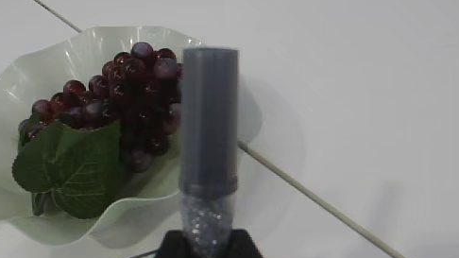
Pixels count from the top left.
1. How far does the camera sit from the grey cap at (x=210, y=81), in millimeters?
Its depth is about 99 mm.
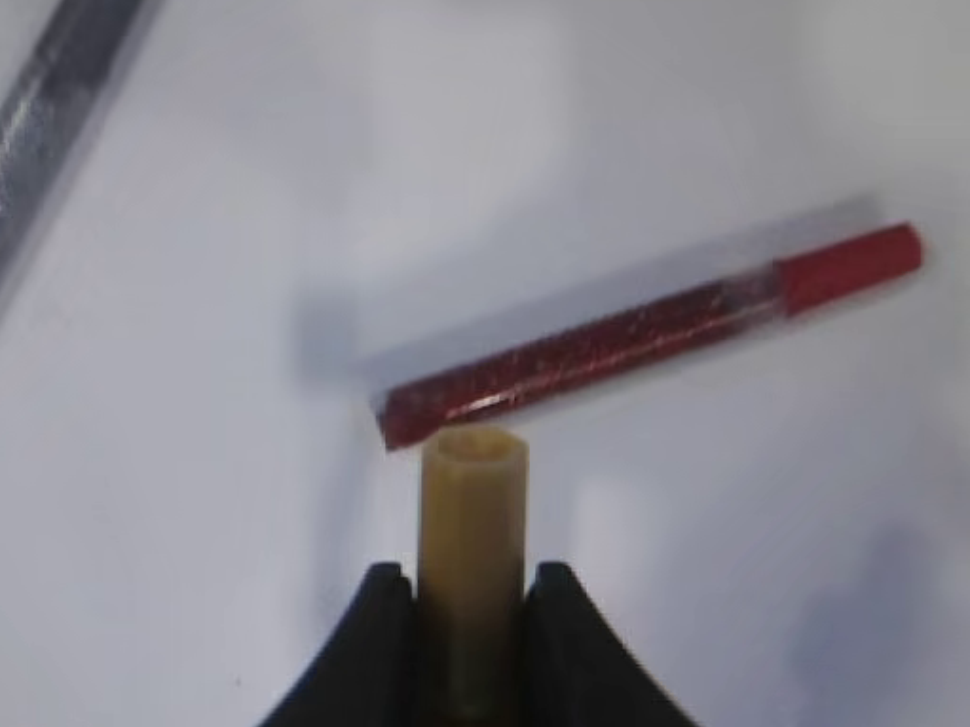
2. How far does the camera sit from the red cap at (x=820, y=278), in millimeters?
Its depth is about 214 mm.
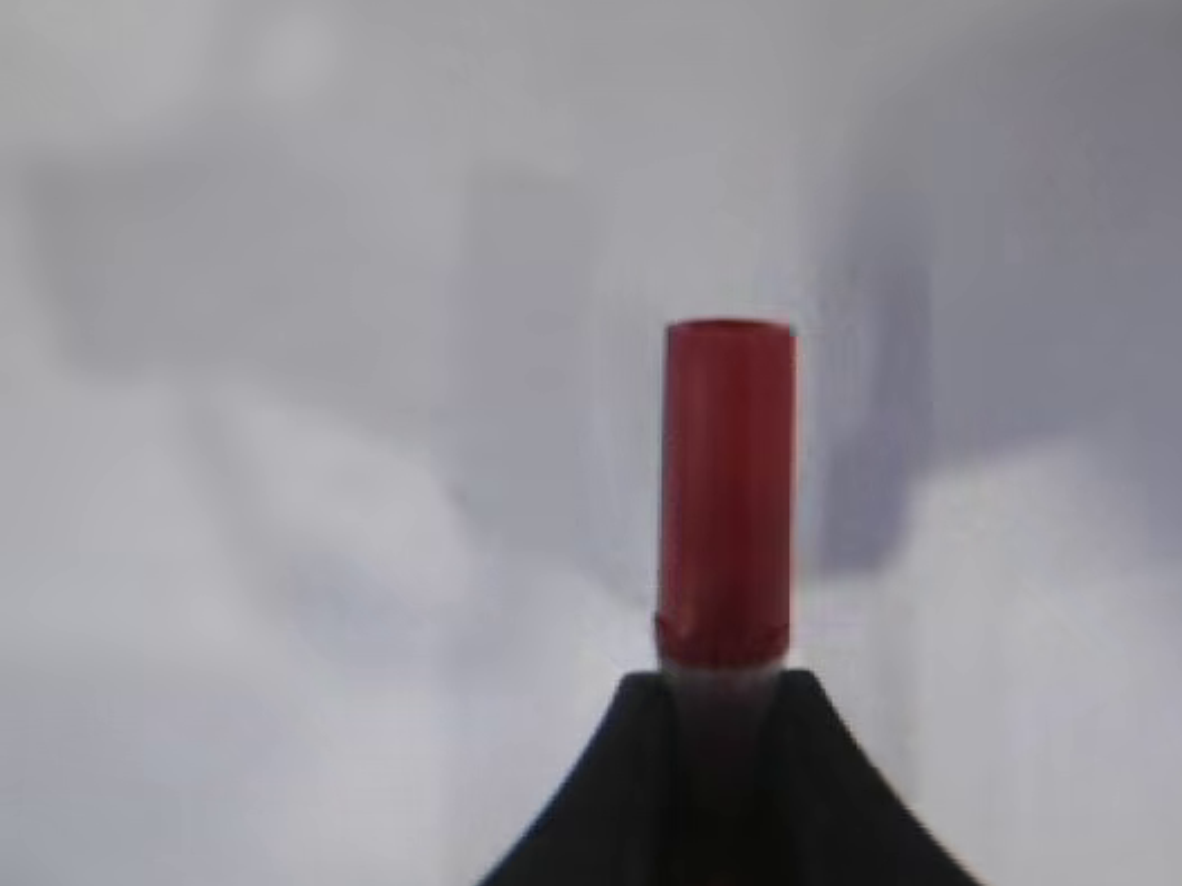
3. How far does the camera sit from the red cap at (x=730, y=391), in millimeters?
Its depth is about 100 mm.
